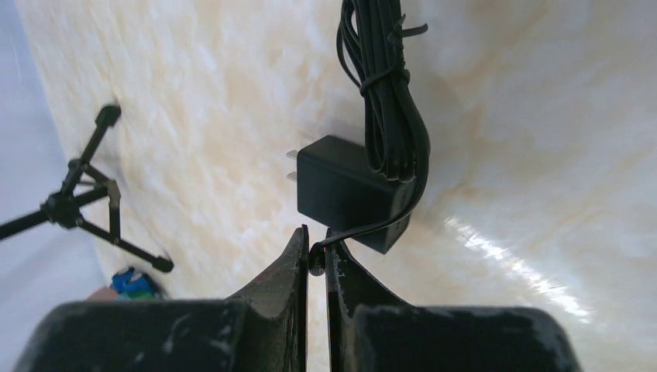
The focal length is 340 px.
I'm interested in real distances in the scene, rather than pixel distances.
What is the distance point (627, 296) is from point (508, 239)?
0.04m

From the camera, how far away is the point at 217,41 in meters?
0.18

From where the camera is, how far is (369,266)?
0.619ft

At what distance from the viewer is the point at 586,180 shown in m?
0.11

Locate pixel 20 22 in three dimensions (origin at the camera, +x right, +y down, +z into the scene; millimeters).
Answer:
(-325, -174, 350)

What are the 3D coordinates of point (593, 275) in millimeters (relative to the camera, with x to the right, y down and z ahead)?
(95, 31, 119)

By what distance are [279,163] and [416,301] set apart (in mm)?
108

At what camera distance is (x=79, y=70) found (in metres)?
0.31

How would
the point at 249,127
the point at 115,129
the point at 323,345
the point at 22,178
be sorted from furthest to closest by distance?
the point at 22,178 > the point at 115,129 > the point at 323,345 > the point at 249,127

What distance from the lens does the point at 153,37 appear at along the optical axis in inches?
8.61

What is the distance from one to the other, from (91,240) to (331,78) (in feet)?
2.15

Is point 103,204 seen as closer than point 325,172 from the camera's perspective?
No

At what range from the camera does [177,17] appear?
7.68 inches

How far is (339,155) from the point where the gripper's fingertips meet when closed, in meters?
0.04

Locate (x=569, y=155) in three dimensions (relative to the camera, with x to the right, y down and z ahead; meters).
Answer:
(0.078, -0.011, 0.107)

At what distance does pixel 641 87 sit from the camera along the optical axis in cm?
9.1

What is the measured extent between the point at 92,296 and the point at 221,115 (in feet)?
1.42

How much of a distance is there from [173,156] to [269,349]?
261mm

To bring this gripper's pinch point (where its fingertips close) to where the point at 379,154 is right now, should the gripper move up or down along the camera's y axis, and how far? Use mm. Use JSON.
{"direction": "up", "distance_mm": 32}

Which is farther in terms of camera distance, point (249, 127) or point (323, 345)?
point (323, 345)

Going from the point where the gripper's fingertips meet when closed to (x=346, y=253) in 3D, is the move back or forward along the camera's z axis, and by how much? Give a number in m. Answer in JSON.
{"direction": "back", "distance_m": 0.038}

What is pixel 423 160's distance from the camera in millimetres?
111

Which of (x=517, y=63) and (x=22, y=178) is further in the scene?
(x=22, y=178)

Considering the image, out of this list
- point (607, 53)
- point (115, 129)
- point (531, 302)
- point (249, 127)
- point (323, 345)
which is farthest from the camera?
point (115, 129)

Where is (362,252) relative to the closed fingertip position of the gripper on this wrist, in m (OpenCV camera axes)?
(0.023, 0.015, 0.038)

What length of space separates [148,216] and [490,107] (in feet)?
1.21

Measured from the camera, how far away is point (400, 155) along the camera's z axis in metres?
0.11
